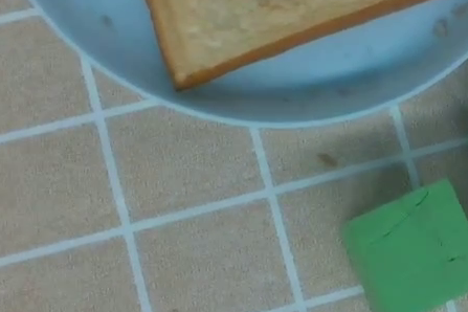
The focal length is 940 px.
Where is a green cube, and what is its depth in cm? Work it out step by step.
Location: (414, 250)
Edge pixels: (389, 202), (438, 306)
Size in the image = sqrt((438 - 389)**2 + (306 - 202)**2) = 115 px
Physical size ~ 3.5 cm
Depth = focal length * physical size / size in the image = 940 * 3.5 / 115 = 28.6 cm
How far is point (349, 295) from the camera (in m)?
0.314
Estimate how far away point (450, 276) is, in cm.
28.4
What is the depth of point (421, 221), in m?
0.286
